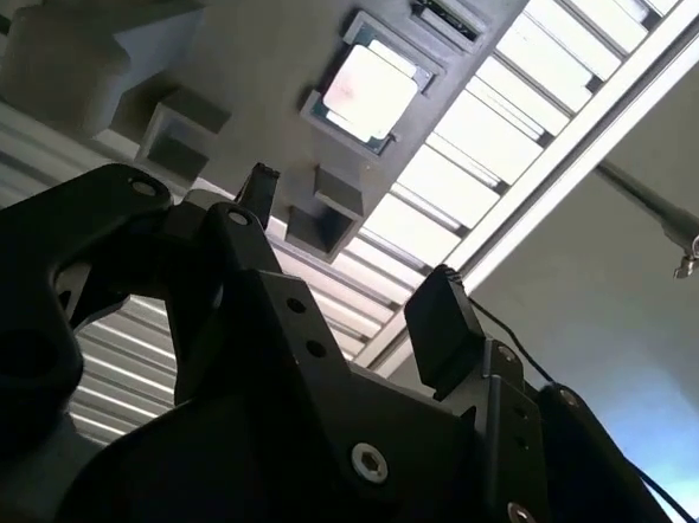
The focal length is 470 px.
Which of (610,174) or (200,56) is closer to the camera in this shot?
(200,56)

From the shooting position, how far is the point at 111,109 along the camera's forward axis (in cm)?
14.3

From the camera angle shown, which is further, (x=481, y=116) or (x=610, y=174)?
(x=610, y=174)

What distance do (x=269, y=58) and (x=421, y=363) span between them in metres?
0.198

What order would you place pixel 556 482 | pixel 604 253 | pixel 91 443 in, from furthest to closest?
1. pixel 604 253
2. pixel 556 482
3. pixel 91 443

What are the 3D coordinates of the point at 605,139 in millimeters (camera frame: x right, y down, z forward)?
(162, -78, 296)

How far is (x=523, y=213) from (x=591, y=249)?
1154 mm

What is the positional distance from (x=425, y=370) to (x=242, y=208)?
0.068 metres

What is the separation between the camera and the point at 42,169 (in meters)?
0.294

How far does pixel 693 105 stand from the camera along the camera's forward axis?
1.115 m

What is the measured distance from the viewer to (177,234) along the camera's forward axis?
9.9 cm

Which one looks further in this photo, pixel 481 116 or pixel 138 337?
pixel 138 337

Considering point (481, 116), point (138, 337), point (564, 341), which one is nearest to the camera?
point (481, 116)

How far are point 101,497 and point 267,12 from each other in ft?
0.823

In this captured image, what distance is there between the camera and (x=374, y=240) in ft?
1.094

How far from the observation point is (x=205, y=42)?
0.252 metres

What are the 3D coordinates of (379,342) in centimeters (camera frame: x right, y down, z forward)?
(2.4, 6.6, 38.2)

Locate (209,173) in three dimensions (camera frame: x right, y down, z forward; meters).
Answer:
(-0.089, -0.056, 0.295)

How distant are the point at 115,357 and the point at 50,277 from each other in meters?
0.359

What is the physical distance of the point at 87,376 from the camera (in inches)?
15.58

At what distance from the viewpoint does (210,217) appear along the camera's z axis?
107 millimetres

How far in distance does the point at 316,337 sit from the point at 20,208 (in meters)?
0.055

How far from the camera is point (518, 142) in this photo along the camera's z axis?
297 millimetres
